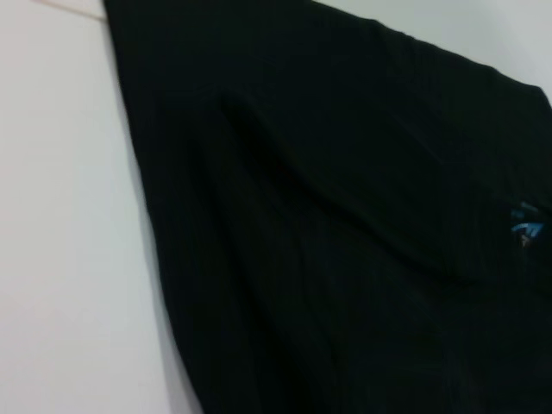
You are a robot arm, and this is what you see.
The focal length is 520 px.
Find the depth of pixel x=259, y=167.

roughly 0.287 metres

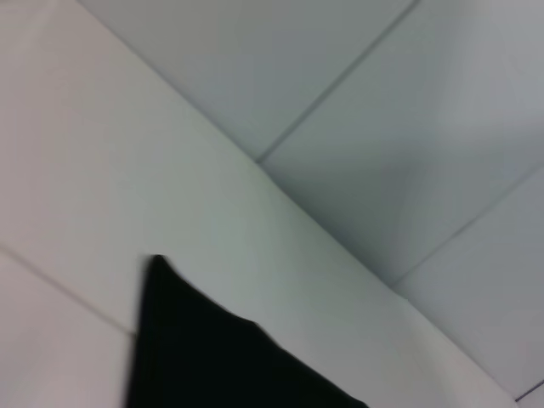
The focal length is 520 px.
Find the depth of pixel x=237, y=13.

roughly 0.774 metres

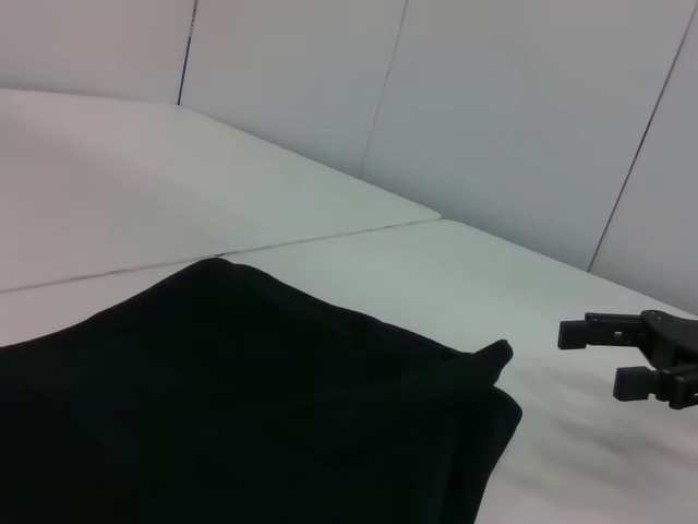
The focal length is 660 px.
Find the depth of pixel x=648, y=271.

roughly 0.815 metres

